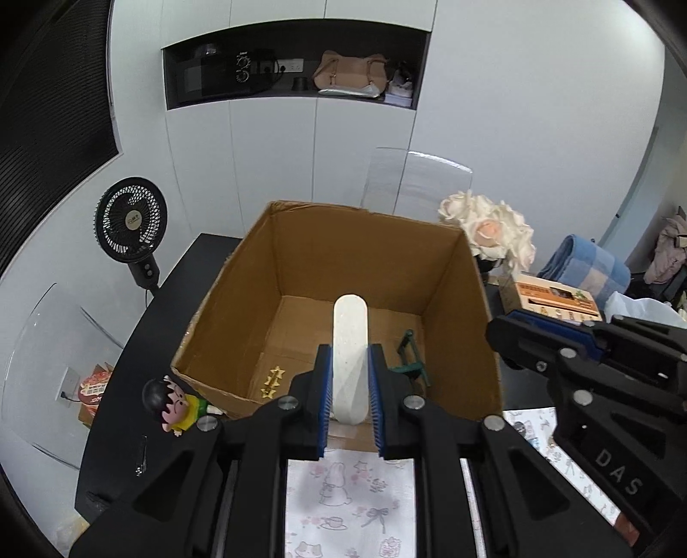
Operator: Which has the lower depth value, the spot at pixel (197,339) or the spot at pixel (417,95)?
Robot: the spot at pixel (197,339)
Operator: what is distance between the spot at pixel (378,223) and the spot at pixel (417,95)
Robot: around 91.4 centimetres
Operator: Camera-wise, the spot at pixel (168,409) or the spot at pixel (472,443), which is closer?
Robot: the spot at pixel (472,443)
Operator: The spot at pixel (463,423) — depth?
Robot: around 7.0 centimetres
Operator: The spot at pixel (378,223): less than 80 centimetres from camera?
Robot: yes
